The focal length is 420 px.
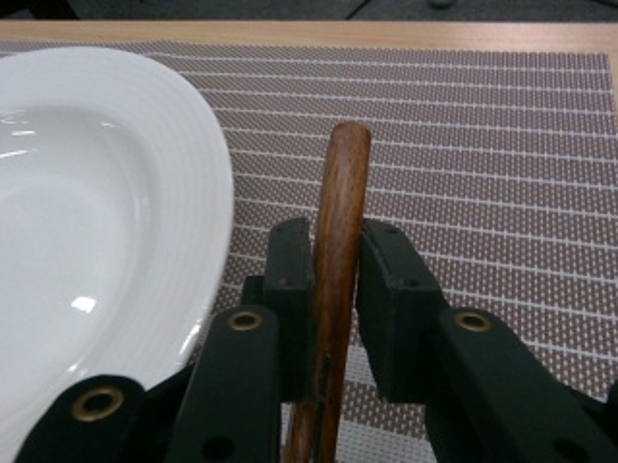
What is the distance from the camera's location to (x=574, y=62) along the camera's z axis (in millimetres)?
187

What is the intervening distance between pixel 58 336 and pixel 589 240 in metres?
0.187

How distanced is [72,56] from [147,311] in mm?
137

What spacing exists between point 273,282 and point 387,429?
0.072 metres

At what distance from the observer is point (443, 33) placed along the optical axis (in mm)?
210

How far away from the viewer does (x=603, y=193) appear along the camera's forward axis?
15.2 cm

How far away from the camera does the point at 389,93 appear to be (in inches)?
7.61

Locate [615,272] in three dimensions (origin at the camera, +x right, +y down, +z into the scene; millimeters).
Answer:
(98, 13, 137)

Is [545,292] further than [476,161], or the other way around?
[476,161]

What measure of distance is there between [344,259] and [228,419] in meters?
0.049

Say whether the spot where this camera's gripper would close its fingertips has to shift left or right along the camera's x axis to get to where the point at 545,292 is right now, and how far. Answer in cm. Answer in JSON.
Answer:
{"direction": "right", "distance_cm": 7.0}

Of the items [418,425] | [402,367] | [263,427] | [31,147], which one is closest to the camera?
[263,427]

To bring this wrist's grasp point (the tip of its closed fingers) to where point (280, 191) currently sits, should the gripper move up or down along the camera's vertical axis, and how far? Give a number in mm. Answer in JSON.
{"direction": "up", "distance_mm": 23}

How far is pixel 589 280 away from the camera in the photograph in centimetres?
13.6

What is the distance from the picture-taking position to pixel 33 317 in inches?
6.00

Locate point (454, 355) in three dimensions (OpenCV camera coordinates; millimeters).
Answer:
(22, 19, 64)

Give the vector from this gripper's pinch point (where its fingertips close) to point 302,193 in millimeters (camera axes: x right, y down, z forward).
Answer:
(-8, -22, 59)

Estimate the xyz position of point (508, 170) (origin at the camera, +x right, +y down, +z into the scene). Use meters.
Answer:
(0.076, -0.023, 0.163)

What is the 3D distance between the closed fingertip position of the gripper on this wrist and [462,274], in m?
0.056

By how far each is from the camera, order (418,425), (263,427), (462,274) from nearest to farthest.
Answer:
(263,427) → (418,425) → (462,274)

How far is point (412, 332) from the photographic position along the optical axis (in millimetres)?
75

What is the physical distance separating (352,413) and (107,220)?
121 millimetres

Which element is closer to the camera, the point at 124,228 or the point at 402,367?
the point at 402,367

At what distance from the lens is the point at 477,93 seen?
186 mm

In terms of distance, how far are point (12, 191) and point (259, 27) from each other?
0.154 metres

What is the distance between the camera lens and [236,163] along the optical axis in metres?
0.185
